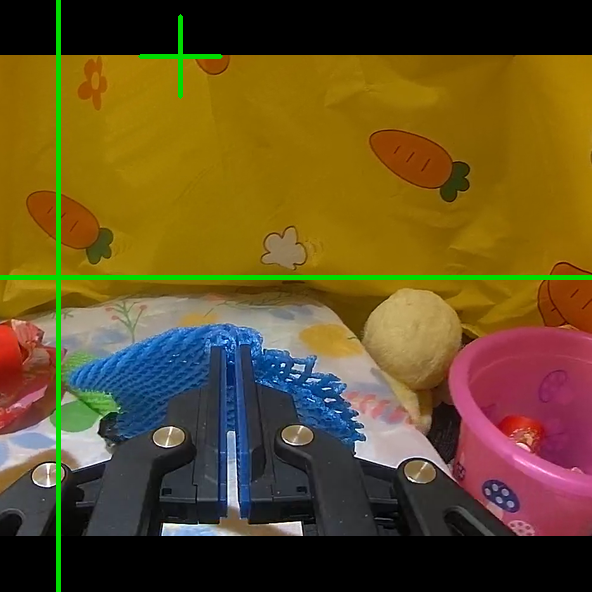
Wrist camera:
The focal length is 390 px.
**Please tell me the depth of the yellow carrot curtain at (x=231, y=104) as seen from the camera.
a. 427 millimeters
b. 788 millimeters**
a.

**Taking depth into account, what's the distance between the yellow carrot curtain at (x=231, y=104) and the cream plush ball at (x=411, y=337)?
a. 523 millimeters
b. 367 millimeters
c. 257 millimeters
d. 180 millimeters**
b.

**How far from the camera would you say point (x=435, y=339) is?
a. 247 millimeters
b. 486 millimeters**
b.

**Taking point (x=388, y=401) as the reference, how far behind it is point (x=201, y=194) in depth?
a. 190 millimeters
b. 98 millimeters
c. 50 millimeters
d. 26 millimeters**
b.

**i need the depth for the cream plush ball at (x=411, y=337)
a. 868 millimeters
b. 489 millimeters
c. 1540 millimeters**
b.

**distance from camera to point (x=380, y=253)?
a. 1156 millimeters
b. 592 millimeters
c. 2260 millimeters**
b.

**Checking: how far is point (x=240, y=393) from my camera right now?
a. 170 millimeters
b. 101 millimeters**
b.

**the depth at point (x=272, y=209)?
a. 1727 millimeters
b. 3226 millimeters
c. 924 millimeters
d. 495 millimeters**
d.

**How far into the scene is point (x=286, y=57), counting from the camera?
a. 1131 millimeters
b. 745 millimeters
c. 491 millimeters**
c.

